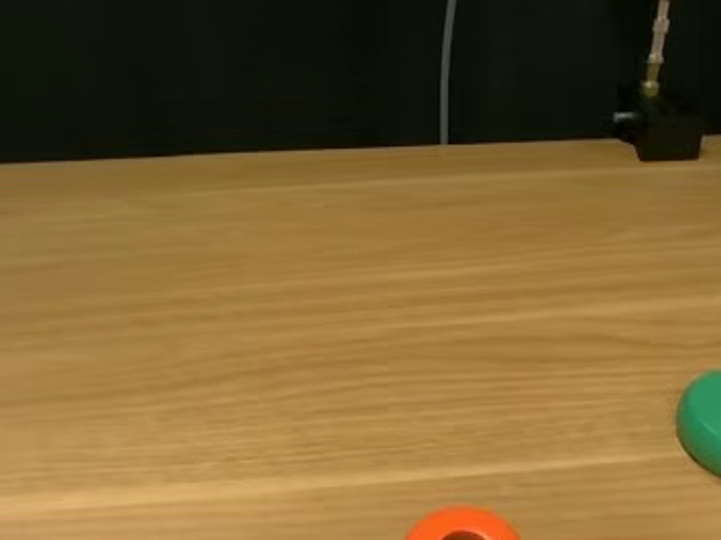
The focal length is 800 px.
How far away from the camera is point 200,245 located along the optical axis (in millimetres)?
480

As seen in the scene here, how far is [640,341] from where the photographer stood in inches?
15.19

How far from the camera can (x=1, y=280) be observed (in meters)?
0.447

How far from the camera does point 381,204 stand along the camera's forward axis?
1.722 feet

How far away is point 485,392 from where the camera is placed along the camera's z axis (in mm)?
353

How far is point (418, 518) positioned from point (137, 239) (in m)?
0.273

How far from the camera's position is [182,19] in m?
0.658

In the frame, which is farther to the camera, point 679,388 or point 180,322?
point 180,322

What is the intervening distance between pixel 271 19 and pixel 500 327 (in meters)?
0.379

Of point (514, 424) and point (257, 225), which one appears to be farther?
point (257, 225)

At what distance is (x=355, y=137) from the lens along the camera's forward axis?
718mm

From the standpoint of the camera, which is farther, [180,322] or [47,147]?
[47,147]

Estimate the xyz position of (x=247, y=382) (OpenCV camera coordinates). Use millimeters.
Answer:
(-51, 51, 364)

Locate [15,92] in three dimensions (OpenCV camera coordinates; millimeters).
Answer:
(-283, -145, 675)

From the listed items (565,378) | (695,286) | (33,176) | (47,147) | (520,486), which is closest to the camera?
(520,486)

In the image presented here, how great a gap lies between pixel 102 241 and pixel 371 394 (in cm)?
22.0

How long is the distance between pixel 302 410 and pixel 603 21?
48.5 centimetres

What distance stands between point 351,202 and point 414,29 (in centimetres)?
21.9

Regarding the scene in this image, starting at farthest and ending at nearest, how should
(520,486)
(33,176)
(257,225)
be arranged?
(33,176), (257,225), (520,486)

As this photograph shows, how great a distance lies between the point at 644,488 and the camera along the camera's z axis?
0.984 feet

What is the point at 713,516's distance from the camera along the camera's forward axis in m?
0.285

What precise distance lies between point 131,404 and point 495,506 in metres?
0.165

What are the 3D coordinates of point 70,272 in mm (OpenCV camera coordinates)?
(-163, 2, 455)
